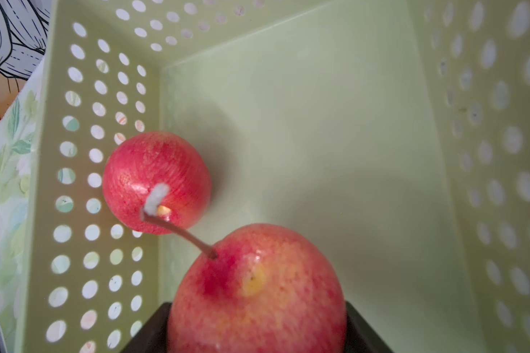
Which gripper-frame move puts the fingers right at the bare apple @ (x=256, y=306) in m? Roughly is fine. Positive means left and down and forward.
=> [0.00, -0.02, -0.02]
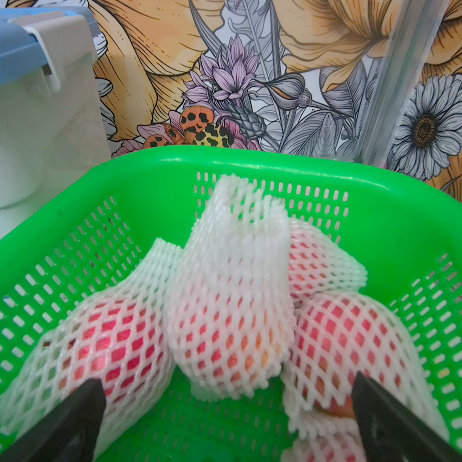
Which gripper-frame move puts the fingers right at the bright green plastic lattice basket @ (x=226, y=160) in m? Roughly is fine. Count left and down and forward as positive.
=> [0.00, -0.05, 0.16]
